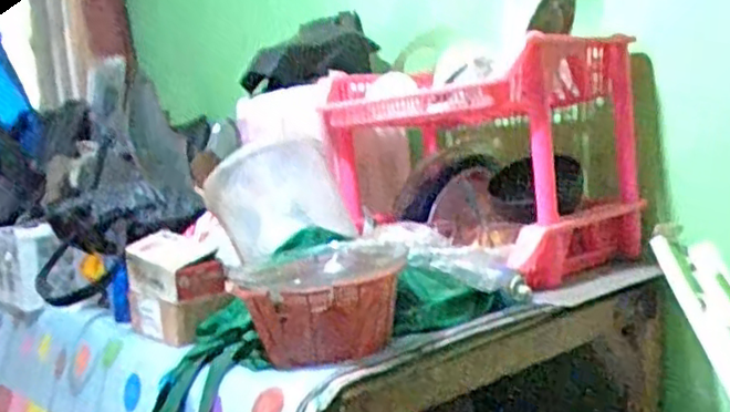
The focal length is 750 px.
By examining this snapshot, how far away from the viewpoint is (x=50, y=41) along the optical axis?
213.8 cm

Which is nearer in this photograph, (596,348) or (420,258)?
(420,258)

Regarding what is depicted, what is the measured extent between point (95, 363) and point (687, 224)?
2.978 feet

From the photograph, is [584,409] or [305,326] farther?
[584,409]

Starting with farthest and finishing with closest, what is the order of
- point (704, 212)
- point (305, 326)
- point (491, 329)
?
point (704, 212) → point (491, 329) → point (305, 326)

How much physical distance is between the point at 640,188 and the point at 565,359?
1.083ft

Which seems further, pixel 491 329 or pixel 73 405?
pixel 73 405

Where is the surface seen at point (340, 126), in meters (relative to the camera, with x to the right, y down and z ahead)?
(-0.043, -0.135, 1.278)

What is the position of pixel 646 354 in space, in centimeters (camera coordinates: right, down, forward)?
(43.5, 23.0, 115.6)

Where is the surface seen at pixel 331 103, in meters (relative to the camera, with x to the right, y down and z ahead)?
(-0.057, -0.173, 1.262)

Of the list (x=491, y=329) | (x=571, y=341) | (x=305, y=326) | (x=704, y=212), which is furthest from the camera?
(x=704, y=212)

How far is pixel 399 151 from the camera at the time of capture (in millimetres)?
1436

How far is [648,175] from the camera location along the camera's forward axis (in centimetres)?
118.3

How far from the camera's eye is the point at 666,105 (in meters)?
1.17

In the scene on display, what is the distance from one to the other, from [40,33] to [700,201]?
1781 millimetres

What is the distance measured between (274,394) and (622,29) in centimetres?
79.2

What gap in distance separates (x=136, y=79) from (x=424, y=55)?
899 mm

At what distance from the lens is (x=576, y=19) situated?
1.17 m

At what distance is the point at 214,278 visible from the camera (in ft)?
3.39

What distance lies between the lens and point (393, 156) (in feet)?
4.69

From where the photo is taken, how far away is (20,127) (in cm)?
203.8

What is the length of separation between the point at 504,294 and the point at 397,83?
0.42 m

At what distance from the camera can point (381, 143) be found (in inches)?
55.61
